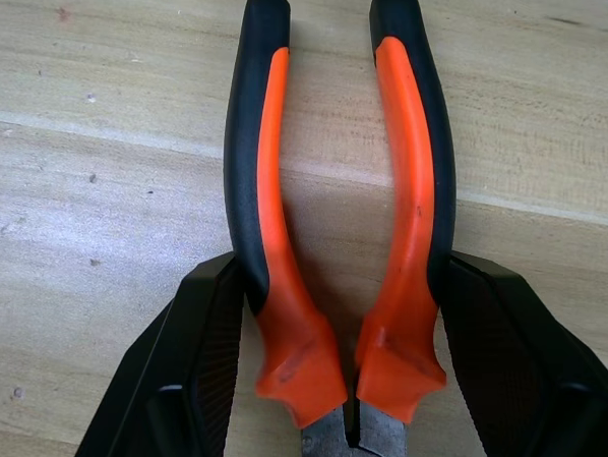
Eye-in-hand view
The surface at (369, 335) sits 9.0 centimetres from the camera.
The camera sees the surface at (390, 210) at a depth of 11.0 centimetres.
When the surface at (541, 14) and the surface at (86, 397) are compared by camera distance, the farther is the surface at (541, 14).
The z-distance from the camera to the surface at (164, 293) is 10.2 centimetres.
